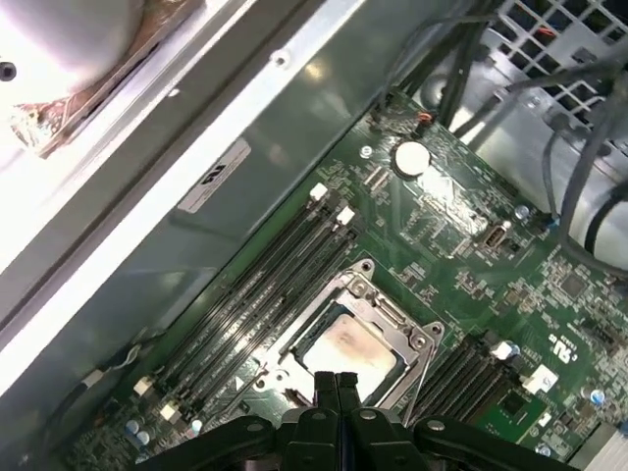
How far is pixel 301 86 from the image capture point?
0.130 m

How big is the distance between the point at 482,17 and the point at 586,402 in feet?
0.763

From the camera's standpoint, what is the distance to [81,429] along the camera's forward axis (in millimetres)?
230

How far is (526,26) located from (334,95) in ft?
0.437

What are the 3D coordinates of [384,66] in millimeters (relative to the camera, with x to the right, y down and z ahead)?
(38, -91, 203)

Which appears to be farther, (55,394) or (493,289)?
(493,289)

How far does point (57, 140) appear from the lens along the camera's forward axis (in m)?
0.260

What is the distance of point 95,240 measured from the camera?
8.7 centimetres

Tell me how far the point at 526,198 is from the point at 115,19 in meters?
0.281

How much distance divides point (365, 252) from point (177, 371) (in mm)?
132

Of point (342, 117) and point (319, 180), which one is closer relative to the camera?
point (342, 117)

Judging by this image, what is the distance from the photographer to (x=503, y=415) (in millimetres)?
209

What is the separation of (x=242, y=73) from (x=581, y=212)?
24.6 centimetres

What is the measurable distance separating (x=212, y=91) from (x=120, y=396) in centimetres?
21.4

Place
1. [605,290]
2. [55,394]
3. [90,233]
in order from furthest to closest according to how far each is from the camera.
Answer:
[605,290], [55,394], [90,233]

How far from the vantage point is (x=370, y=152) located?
235 mm

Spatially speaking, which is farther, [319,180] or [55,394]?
[319,180]

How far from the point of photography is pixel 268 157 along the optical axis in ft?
0.517

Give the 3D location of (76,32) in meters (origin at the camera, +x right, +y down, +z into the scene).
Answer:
(-0.145, -0.127, 0.236)

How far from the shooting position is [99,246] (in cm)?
8.7

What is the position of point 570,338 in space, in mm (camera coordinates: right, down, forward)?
(154, 58, 229)

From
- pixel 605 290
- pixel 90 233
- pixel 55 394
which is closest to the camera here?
pixel 90 233

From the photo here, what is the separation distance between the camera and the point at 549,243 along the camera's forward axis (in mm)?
233
